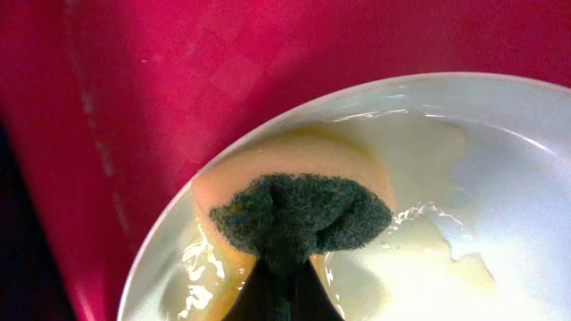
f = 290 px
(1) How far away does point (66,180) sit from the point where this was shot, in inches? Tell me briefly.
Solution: From where the picture was taken, point (66,180) is about 3.7 in away.
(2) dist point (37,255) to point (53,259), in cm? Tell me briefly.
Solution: A string stretched from point (37,255) to point (53,259) would measure 0.4 cm.
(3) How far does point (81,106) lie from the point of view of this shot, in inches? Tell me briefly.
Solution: Looking through the camera, point (81,106) is about 3.6 in away.
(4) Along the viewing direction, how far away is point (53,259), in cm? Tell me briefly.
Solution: The distance between the lens and point (53,259) is 9.1 cm.
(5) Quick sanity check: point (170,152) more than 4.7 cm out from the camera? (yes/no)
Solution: yes
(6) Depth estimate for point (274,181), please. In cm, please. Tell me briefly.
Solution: Point (274,181) appears at a camera distance of 8.1 cm.
